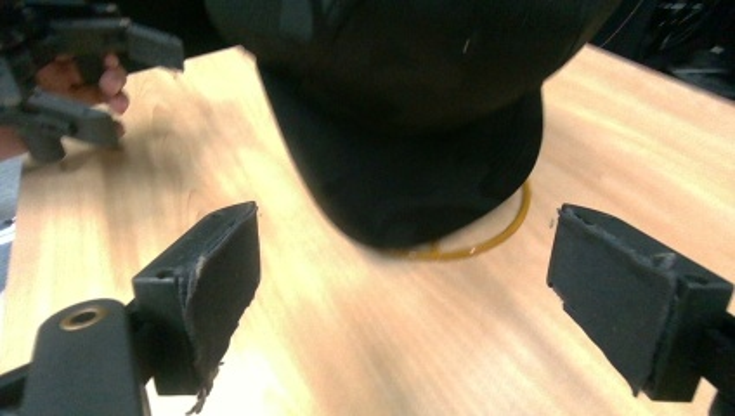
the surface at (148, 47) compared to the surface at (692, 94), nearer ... surface at (148, 47)
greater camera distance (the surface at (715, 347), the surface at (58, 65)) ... surface at (58, 65)
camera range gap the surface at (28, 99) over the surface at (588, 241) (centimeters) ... 14
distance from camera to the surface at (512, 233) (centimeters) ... 26
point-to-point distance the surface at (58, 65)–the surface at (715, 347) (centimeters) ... 38
